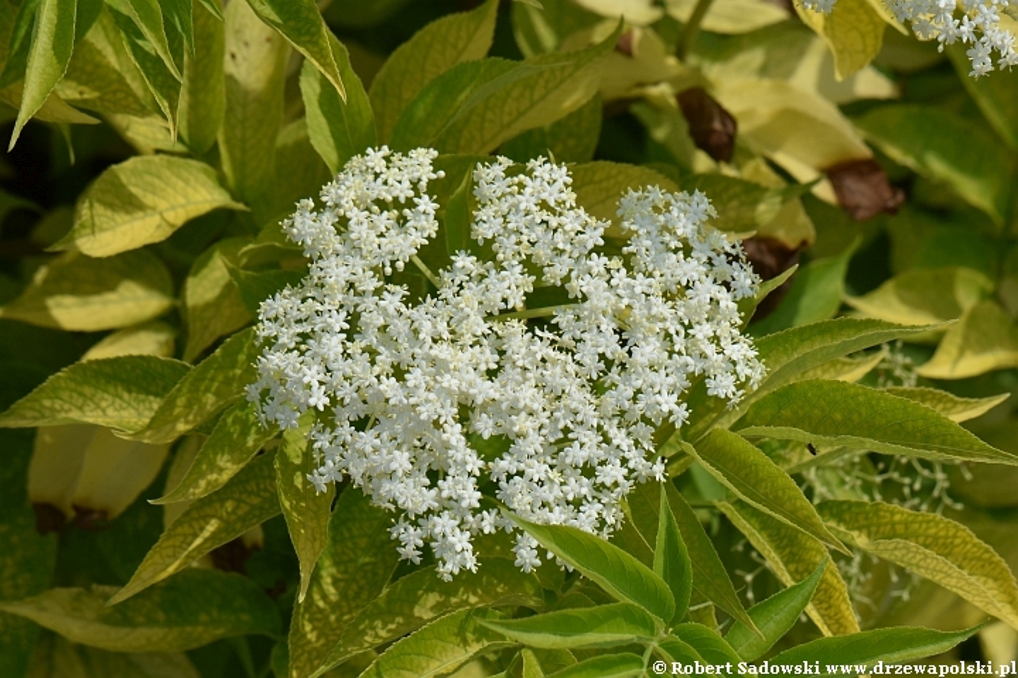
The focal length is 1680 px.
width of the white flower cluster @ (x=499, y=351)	15 centimetres.
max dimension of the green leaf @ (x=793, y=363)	9 centimetres.
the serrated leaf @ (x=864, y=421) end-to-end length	8 centimetres.
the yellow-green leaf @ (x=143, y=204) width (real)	3 centimetres.
